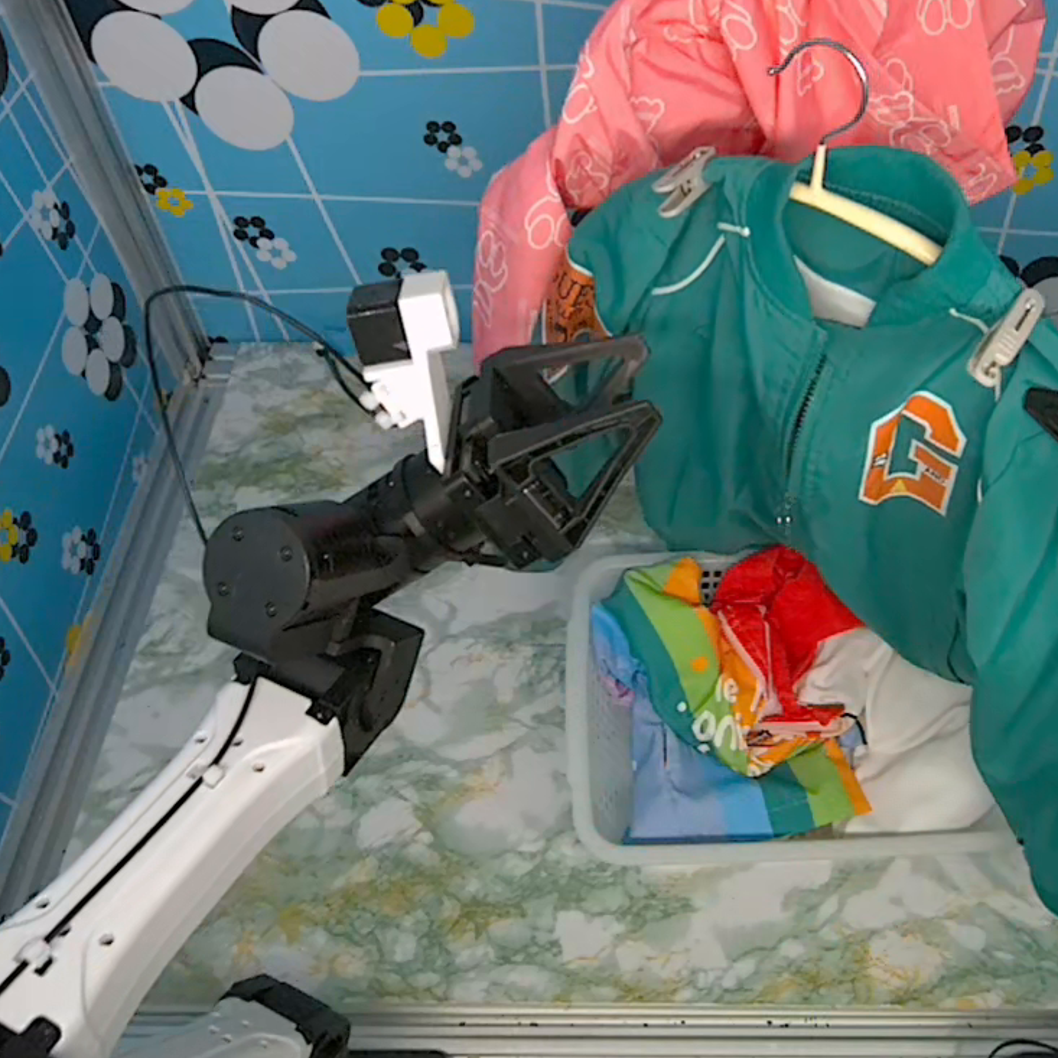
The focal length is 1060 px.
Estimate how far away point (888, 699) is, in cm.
86.9
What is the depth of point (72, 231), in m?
1.032
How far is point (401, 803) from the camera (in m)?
0.899
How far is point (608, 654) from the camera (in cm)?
88.3
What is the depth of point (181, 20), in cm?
96.4
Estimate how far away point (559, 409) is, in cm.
57.6
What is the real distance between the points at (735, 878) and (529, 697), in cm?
23.9
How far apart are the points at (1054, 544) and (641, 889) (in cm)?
46.2
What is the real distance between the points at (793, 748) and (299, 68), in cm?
76.2
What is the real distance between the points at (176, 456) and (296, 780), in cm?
75.3
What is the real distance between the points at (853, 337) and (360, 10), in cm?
60.1
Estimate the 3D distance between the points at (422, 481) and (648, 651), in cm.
38.1
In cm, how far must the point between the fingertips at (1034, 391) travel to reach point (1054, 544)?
8.9
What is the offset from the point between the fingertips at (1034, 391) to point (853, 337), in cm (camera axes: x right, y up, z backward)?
-8.2, 3.5, -6.0
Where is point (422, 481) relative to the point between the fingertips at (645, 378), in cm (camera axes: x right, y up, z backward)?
-11.2, -5.1, -0.8
